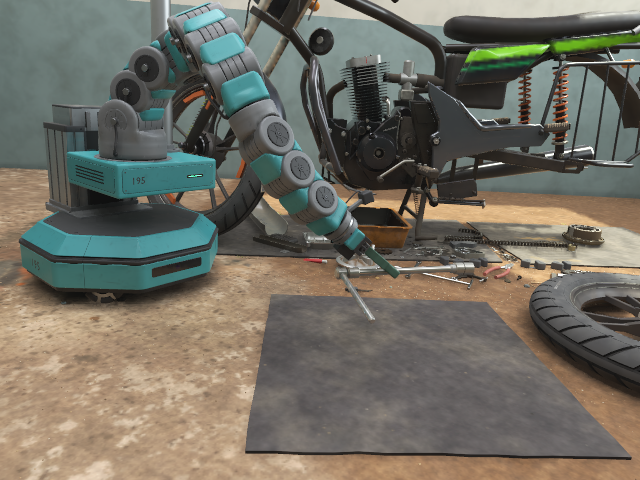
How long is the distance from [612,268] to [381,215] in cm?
83.6

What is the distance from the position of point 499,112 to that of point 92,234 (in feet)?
8.550

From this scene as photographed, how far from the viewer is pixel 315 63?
1483 mm

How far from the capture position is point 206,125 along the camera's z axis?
5.628ft

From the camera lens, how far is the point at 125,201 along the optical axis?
4.641 feet

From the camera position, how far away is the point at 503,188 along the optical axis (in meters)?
3.164

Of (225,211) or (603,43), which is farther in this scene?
(603,43)

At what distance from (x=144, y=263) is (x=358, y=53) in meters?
2.169

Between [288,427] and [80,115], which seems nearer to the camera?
[288,427]

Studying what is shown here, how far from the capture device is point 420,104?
168.1cm

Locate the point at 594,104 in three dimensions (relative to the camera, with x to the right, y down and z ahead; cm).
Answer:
(170.5, -84.2, 306.4)

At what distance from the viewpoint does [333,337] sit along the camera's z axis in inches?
41.71

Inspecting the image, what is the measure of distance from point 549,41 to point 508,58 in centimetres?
16.9

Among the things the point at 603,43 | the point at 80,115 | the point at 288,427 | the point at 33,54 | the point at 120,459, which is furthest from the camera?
the point at 33,54

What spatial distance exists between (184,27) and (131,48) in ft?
6.934

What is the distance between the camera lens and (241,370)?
3.014ft

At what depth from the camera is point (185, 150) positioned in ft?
5.371

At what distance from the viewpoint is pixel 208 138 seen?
65.37 inches

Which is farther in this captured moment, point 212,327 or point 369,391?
point 212,327

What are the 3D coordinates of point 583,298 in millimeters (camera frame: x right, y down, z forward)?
(667, 148, 1248)

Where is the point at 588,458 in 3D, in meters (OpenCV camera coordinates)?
(0.403, 0.328, 0.741)

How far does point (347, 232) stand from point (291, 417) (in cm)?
36.0

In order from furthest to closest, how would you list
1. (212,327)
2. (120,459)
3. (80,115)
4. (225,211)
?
(225,211)
(80,115)
(212,327)
(120,459)
